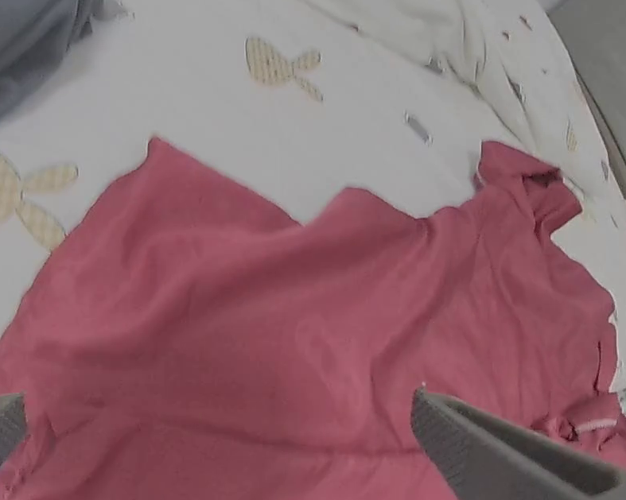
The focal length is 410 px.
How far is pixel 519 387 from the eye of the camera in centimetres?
38.1

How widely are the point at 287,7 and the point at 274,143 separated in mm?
198

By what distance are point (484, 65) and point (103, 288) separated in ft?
1.830

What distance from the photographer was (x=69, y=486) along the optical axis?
151mm

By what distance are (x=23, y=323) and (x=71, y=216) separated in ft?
0.220

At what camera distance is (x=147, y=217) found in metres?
0.205

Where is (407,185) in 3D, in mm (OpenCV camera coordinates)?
(89, -58, 388)

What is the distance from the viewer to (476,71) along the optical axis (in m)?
0.547

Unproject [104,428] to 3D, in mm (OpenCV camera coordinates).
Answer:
(-92, 86, 168)

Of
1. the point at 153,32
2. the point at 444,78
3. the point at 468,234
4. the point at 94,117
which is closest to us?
the point at 94,117

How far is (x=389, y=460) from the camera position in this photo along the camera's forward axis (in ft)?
0.856

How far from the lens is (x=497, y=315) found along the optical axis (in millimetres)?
400

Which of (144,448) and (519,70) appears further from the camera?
(519,70)

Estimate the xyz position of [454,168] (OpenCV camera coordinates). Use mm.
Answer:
(159, -87, 454)

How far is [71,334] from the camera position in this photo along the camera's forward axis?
0.171m

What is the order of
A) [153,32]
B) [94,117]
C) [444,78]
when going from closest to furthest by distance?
[94,117] → [153,32] → [444,78]

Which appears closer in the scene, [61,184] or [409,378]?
[61,184]

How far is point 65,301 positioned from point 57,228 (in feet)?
0.150

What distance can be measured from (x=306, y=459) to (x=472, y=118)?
1.588 ft

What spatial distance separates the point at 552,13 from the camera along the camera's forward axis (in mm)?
1180

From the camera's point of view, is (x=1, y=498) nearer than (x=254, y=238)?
Yes

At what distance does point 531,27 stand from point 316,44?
66.9 centimetres

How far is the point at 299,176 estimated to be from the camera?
31.2 centimetres
